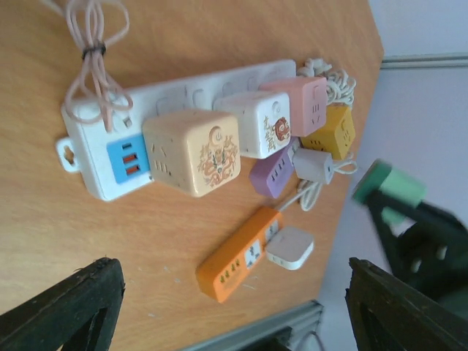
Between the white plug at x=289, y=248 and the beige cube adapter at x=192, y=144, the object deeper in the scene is the white plug.
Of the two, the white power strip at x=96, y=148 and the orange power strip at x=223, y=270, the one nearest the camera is the white power strip.
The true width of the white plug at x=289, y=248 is six centimetres.
